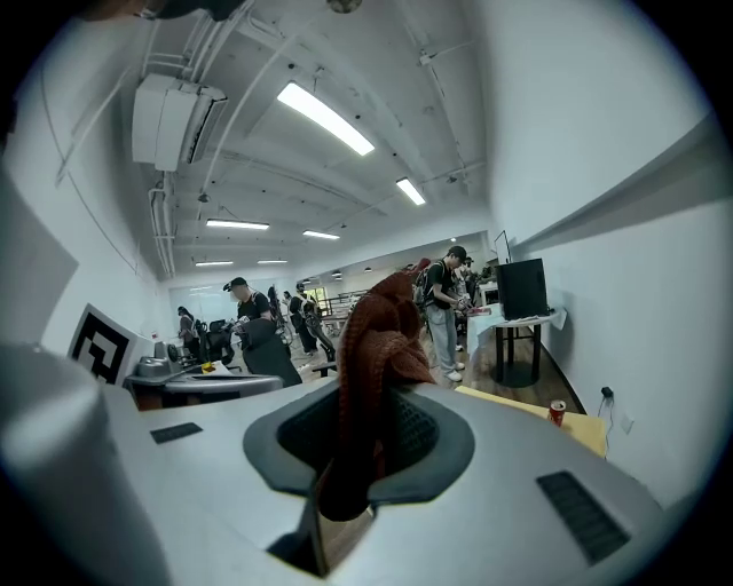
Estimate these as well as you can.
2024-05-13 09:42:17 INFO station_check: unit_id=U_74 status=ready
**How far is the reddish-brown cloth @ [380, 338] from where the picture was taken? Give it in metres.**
0.09 meters

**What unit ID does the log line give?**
U_74

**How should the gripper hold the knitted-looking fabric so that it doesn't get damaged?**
Grip a thick fold of it firmly but gently, and lift it slowly so the fabric doesn't snag or stretch.

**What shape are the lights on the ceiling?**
The ceiling lights are long, narrow rectangles.

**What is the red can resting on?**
A yellowish tabletop.

